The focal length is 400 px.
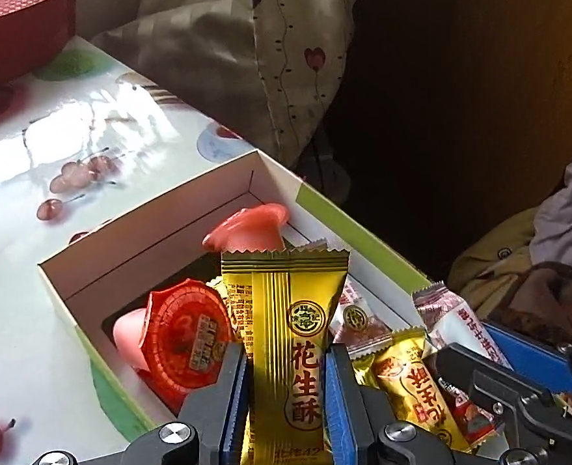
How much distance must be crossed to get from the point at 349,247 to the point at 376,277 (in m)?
0.023

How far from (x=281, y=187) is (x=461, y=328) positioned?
0.134m

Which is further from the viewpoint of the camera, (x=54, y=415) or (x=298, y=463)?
(x=54, y=415)

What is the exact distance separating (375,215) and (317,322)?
0.950m

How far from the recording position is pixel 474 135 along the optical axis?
2.582 ft

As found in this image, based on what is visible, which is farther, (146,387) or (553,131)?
(553,131)

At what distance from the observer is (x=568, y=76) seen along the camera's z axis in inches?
23.82

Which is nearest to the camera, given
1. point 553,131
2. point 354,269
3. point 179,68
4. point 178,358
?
point 178,358

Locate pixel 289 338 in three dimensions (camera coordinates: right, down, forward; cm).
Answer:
(0.1, 3.0, 11.3)

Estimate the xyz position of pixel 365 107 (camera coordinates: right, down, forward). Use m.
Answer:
(0.185, -0.294, 0.892)

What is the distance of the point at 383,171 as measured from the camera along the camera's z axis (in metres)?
0.957

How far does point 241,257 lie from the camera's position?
121 millimetres

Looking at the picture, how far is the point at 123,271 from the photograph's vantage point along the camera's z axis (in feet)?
0.654

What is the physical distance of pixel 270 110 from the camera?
0.583 meters

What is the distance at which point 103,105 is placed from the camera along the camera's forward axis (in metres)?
0.300

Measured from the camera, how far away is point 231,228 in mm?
193

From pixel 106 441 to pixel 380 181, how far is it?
3.007 feet

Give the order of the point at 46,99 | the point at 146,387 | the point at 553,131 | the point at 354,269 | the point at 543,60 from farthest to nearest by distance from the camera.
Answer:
the point at 553,131, the point at 543,60, the point at 46,99, the point at 354,269, the point at 146,387

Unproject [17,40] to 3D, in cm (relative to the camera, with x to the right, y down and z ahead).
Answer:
(-25.7, -19.0, 29.0)

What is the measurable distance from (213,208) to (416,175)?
30.31 inches

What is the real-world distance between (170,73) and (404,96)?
51.8 centimetres

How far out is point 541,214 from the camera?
0.748 metres

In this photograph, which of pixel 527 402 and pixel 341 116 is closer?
pixel 527 402
